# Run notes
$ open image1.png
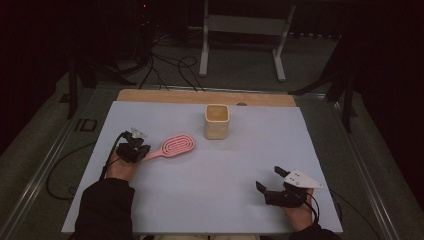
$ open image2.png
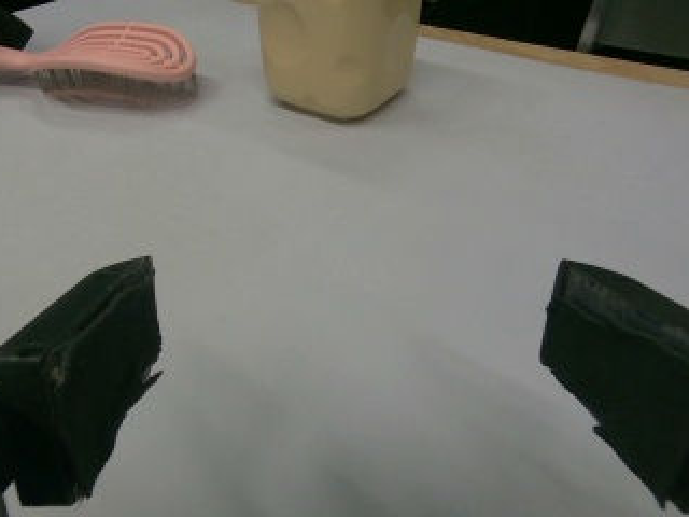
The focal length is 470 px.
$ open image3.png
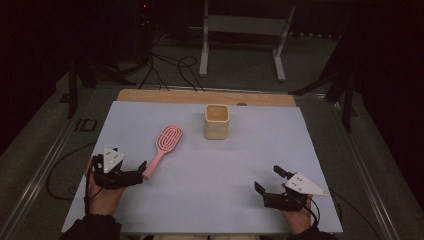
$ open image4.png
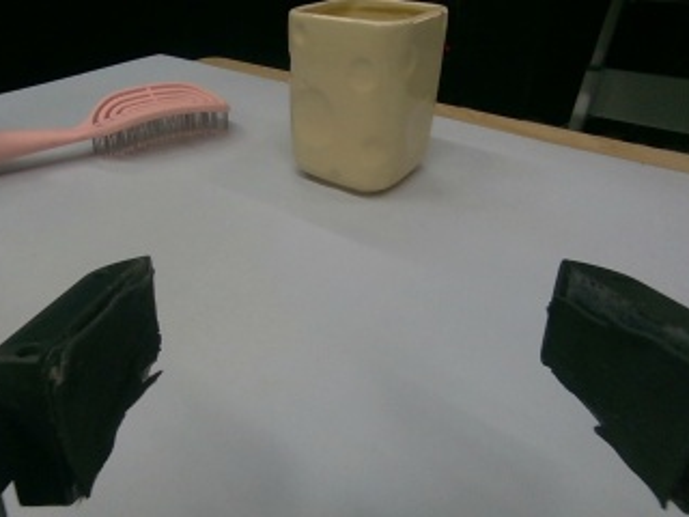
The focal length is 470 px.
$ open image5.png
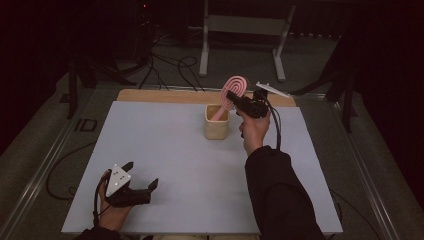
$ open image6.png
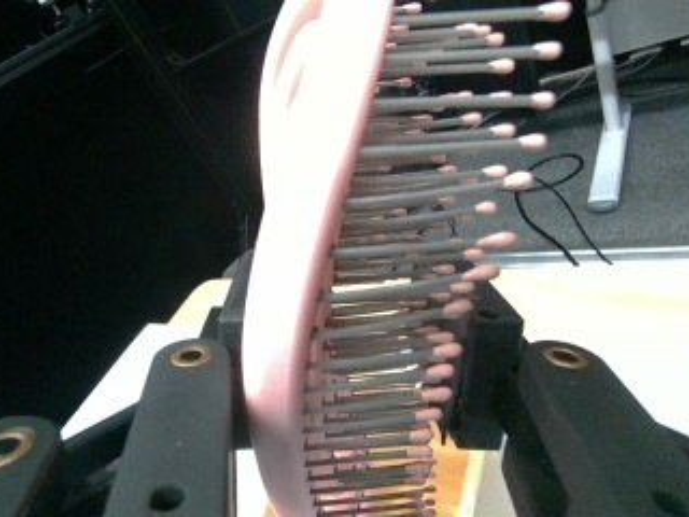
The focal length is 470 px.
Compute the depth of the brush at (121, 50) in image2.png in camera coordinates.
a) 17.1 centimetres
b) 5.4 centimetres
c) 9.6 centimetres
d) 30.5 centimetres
d
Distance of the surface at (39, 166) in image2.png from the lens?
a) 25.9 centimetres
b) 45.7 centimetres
a
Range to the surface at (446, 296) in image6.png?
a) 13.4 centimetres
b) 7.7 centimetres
b
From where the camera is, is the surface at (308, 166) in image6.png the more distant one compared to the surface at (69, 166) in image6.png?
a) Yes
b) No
b
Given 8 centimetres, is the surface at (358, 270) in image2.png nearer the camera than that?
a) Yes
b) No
b
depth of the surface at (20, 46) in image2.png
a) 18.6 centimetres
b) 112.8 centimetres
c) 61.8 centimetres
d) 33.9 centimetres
d
